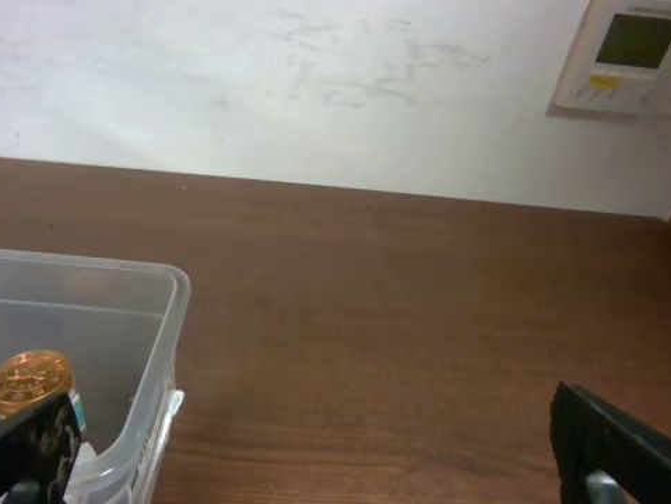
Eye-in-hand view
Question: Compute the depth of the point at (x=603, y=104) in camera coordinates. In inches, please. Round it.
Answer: 23 inches.

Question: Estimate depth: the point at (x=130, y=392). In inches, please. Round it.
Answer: 11 inches.

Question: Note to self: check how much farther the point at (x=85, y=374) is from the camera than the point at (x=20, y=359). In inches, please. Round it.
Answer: 2 inches.

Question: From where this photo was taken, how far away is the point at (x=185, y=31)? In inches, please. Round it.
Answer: 20 inches.

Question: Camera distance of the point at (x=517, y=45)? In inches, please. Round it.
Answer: 22 inches.

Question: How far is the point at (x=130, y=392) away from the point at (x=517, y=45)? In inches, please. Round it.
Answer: 22 inches.

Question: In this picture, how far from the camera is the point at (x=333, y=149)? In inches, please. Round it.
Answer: 24 inches.

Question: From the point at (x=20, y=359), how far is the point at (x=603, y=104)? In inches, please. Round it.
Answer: 26 inches.

